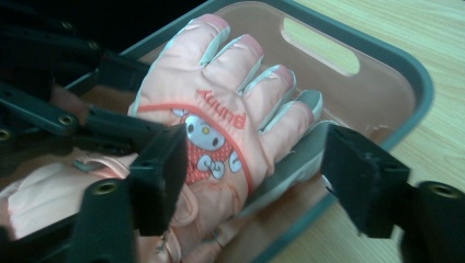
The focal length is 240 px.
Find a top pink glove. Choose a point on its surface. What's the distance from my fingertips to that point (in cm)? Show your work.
Where the fingertips would meet: at (250, 145), depth ≈ 11.2 cm
Top pink glove: at (202, 90), depth ≈ 13.0 cm
Forward = object depth - fingertip depth = 13.0 - 11.2 = 1.8 cm
Right of the fingertips ≈ -2.5 cm
Down from the fingertips ≈ -2.9 cm
Total distance = √(forward² + right² + down²) = √(1.8² + (-2.5)² + (-2.9)²) = 4.2 cm
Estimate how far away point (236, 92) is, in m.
0.147
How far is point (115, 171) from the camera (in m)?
0.104
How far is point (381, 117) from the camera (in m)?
0.178
